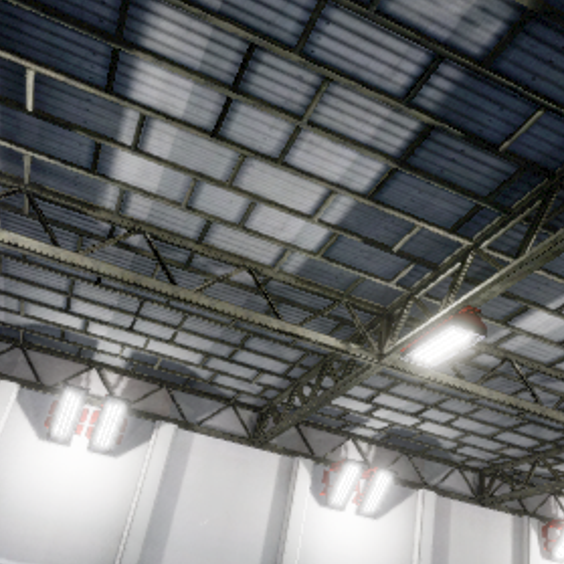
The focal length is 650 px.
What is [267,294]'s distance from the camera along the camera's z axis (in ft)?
37.8

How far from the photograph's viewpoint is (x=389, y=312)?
12085 mm

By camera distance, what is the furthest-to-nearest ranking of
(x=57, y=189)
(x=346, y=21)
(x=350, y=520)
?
(x=350, y=520) > (x=57, y=189) > (x=346, y=21)

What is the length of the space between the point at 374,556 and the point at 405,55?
14992 millimetres

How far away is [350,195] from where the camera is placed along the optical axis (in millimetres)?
9455

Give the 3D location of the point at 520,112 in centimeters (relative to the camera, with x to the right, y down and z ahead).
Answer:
(289, -203, 756)

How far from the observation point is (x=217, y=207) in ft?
34.5

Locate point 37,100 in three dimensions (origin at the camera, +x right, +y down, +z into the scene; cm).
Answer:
(-324, -245, 917)

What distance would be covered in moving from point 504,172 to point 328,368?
7439 mm

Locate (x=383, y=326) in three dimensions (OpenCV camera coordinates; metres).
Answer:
(1.97, 0.85, 12.09)

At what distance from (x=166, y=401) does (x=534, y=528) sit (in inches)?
482

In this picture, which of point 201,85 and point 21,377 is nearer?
point 201,85

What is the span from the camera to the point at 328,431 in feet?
62.6

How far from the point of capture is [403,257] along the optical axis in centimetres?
1059

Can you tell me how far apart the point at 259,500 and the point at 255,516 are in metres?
0.43

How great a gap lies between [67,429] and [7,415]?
1.45 m

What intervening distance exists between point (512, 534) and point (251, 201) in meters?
15.4

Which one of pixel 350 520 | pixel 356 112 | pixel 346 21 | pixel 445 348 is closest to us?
pixel 346 21

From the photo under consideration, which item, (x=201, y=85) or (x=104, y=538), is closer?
(x=201, y=85)

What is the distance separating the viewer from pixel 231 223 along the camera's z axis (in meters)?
10.8

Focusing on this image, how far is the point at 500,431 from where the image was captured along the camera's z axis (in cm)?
1695

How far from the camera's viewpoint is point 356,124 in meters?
8.31

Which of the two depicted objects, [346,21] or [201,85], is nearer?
[346,21]
